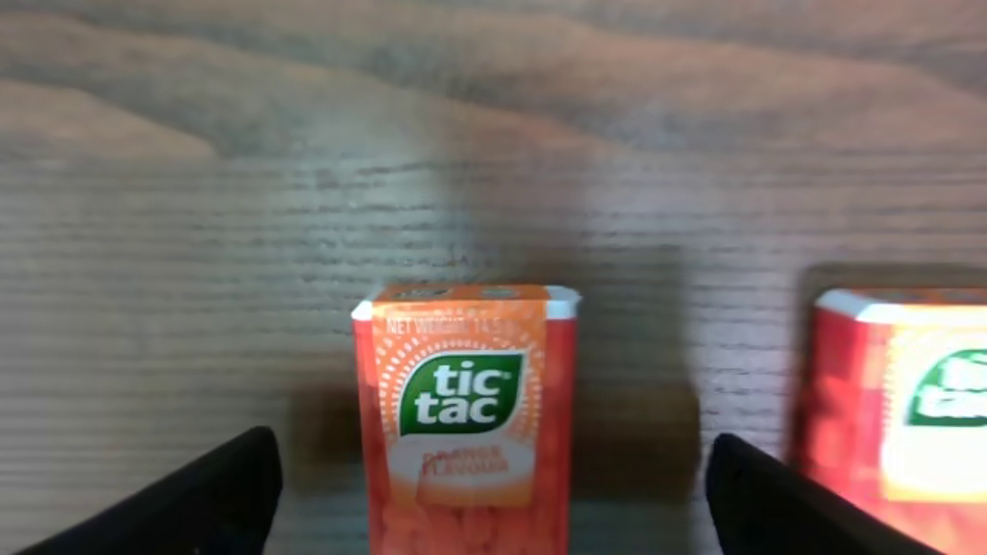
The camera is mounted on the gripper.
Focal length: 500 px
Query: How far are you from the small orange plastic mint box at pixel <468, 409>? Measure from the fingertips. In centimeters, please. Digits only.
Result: 1.9
